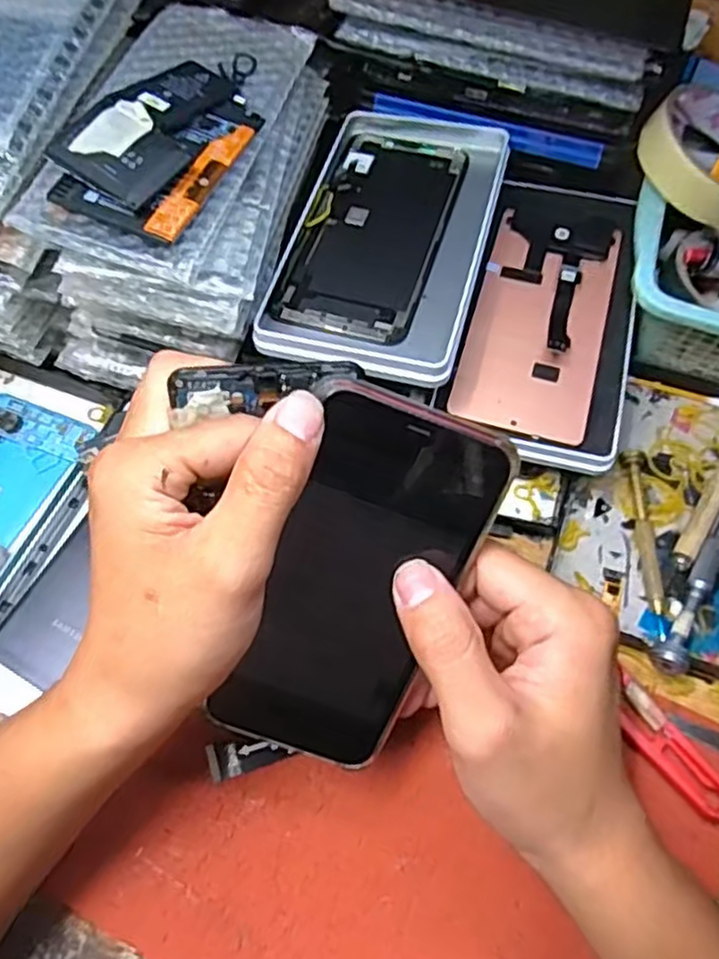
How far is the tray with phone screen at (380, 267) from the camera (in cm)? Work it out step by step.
Edges: (440, 120), (371, 376)
Actual size ~ 14.6 cm
Apparent size = sqrt((440 - 371)**2 + (376 - 120)**2) = 265 px
Focal length ~ 690 px
Distance = focal length * actual size / apparent size = 690 * 14.6 / 265 = 38.0 cm
